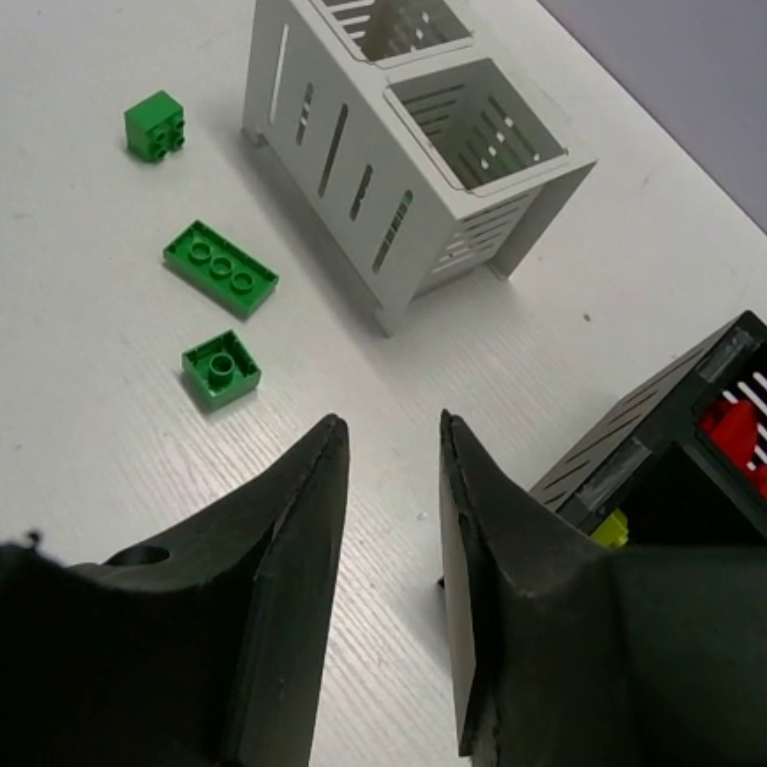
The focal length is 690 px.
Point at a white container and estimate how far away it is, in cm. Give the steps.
Pixel: (320, 133)
Opposite edges: (295, 183), (499, 41)
Span in the image = √((499 − 295)² + (183 − 41)²) = 249 px
Real span ≈ 15.3 cm
Distance from the camera = focal length × real span / span in the image = 690 × 15.3 / 249 = 42.4 cm
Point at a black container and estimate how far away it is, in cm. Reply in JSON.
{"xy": [686, 432], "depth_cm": 32.1}
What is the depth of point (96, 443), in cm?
36.7
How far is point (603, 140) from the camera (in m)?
0.592
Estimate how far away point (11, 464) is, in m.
0.351
